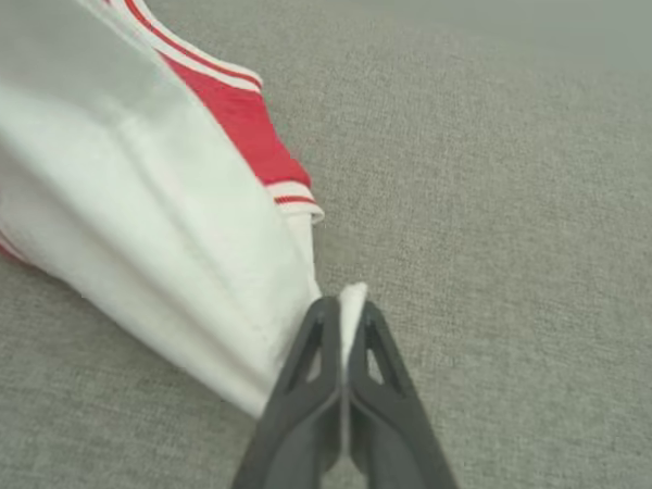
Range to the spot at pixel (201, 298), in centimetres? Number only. 11.3
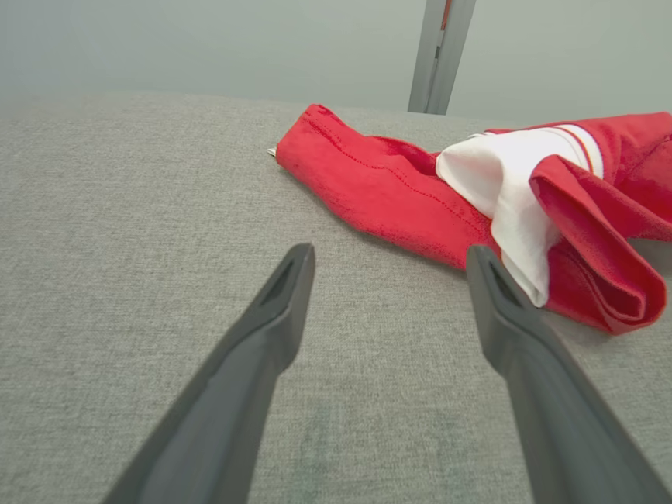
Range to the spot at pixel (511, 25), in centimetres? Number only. 57.1
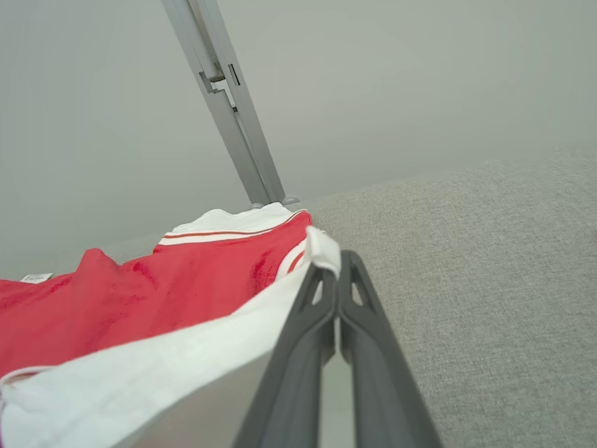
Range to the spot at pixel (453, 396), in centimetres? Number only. 17.3
